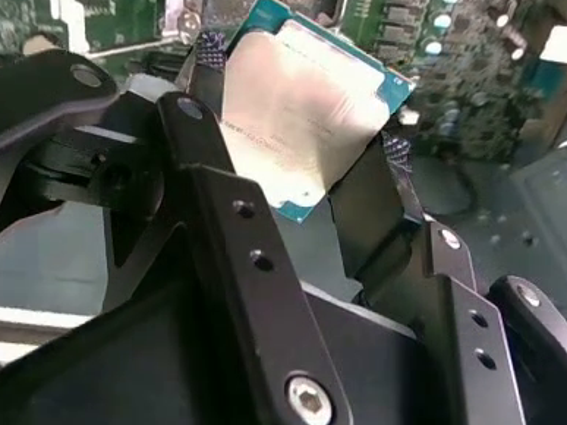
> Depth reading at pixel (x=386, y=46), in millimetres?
301
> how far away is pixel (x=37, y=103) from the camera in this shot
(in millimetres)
87
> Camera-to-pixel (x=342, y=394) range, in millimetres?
67
